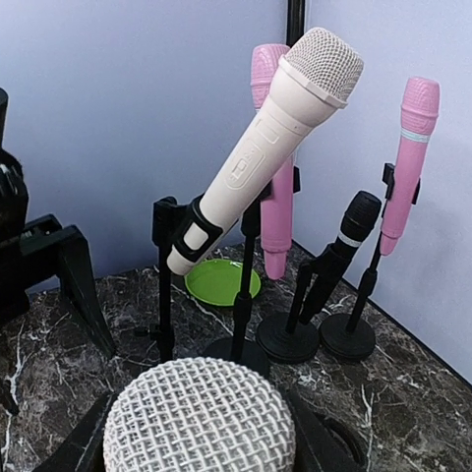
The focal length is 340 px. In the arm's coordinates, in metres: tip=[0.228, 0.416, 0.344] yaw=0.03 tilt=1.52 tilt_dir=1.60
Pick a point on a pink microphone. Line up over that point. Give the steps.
Pink microphone: at (420, 102)
Where the gripper would land: (197, 408)
Gap right in the picture ≈ 0.231 m
Gap up in the picture ≈ 0.257 m
Picture right, in the arm's axes = (cos(yaw), sin(yaw)) = (cos(0.03), sin(0.03)) = (1.000, 0.030)
Picture up, in the arm's axes = (-sin(yaw), cos(yaw)) = (-0.030, 1.000)
Move = gap right × picture right + gap up × picture up = 0.231 × (1.000, 0.030) + 0.257 × (-0.030, 1.000) = (0.223, 0.264) m
Goal = tip + move = (0.228, 0.416) + (0.223, 0.264) = (0.451, 0.680) m
Distance to move = √(0.223² + 0.264²) = 0.346 m
Lined up before moving (within 0.02 m)? 0.346 ≥ 0.02, so no
